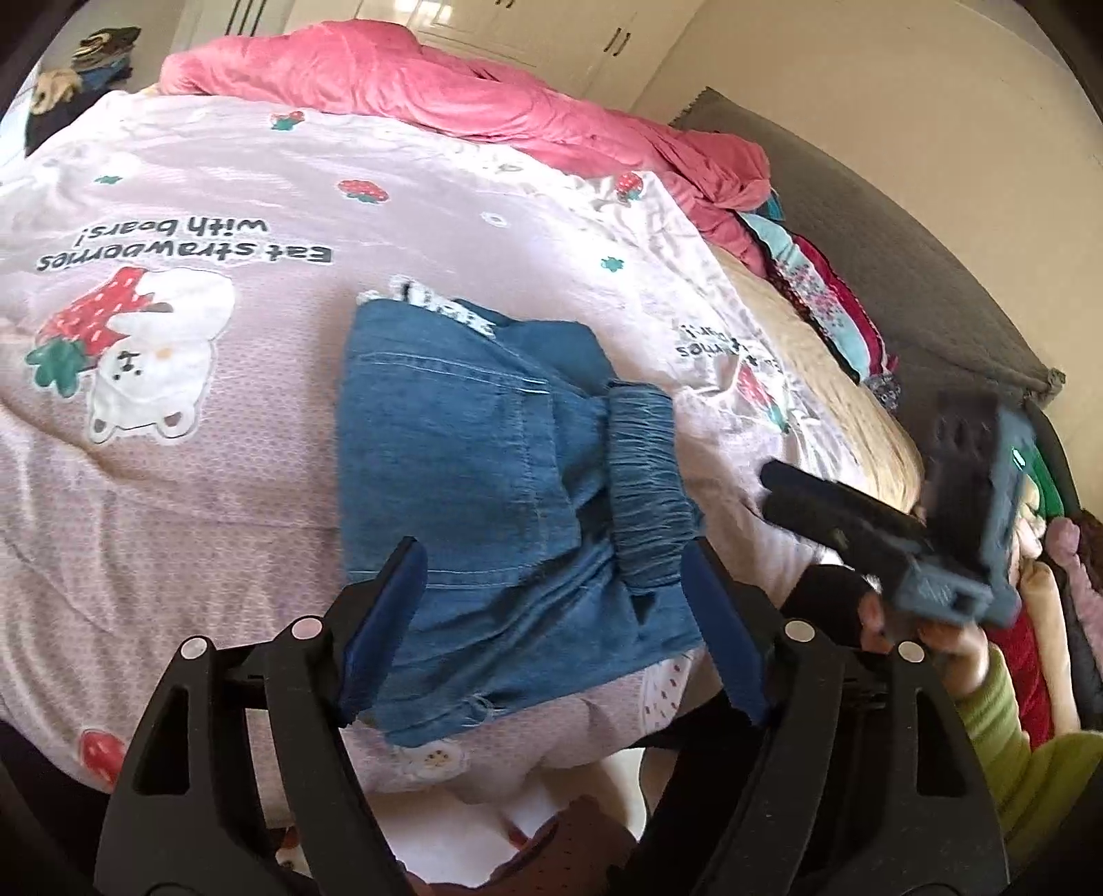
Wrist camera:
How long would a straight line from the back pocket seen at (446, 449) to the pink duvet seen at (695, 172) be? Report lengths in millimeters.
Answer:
~1219 millimeters
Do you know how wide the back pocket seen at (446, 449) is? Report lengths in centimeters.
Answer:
8.8 centimeters or so.
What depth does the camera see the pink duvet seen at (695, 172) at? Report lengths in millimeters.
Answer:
That's 992 millimeters.
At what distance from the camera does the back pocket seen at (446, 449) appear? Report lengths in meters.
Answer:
About 0.162 meters.
